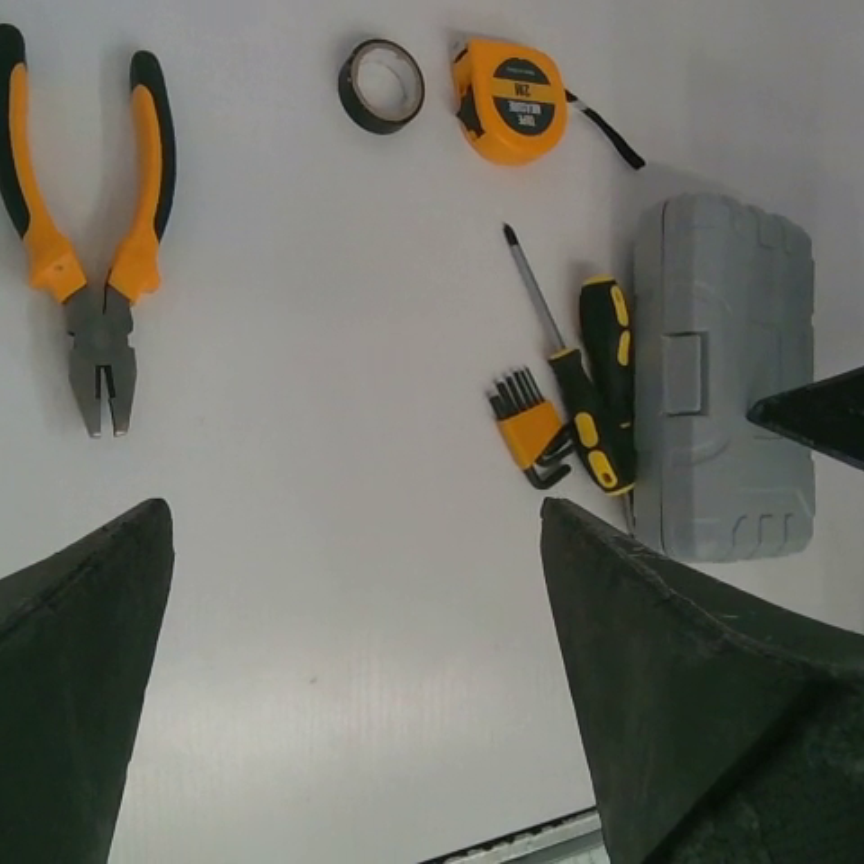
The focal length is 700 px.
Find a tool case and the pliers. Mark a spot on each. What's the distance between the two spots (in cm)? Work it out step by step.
Tool case: at (722, 270), depth ≈ 37.7 cm
Pliers: at (98, 314), depth ≈ 28.0 cm
Gap in the image plane ≈ 30.4 cm
Depth gap = 37.7 - 28.0 = 9.7 cm
Straight-line distance = √(gap in the image plane² + depth gap²) = √(30.4² + 9.7²) = 31.9 cm
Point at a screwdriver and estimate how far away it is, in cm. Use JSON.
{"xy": [605, 445], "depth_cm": 37.5}
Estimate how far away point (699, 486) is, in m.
0.367
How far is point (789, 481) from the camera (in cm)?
39.8
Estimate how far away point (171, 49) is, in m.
0.304
